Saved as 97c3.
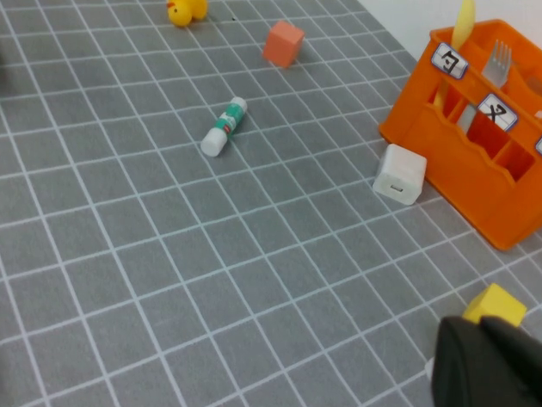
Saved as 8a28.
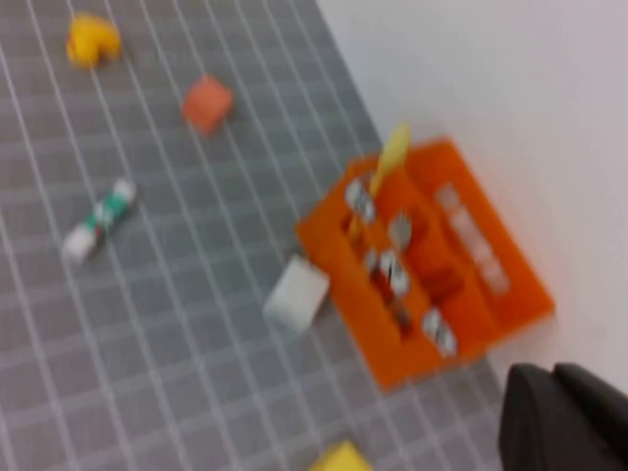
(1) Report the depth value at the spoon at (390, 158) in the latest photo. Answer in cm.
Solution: about 54.8 cm
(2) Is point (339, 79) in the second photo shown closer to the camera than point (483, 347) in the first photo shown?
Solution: no
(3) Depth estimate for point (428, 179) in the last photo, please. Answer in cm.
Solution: about 60.9 cm
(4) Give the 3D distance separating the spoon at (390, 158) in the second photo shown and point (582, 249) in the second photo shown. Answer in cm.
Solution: about 19.6 cm
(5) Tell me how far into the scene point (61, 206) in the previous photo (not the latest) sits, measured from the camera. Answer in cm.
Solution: about 43.5 cm
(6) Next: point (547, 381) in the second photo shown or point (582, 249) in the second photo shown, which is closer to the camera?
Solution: point (547, 381) in the second photo shown
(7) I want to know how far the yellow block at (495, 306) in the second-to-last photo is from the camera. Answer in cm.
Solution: about 46.1 cm
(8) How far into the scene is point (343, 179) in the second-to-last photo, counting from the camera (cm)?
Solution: about 54.2 cm
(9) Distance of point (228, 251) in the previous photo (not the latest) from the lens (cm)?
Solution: about 45.1 cm
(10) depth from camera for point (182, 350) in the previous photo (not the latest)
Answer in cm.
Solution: about 39.0 cm
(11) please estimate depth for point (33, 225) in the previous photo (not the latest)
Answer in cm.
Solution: about 41.9 cm
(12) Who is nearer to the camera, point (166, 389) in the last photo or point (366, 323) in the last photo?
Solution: point (166, 389) in the last photo
